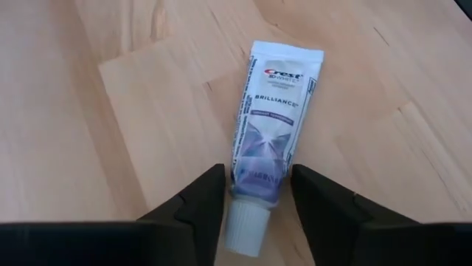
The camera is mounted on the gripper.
[request] sideways move needed to align with the tube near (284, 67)? Roughly is fine.
[reply] Looks like 1 centimetre right.
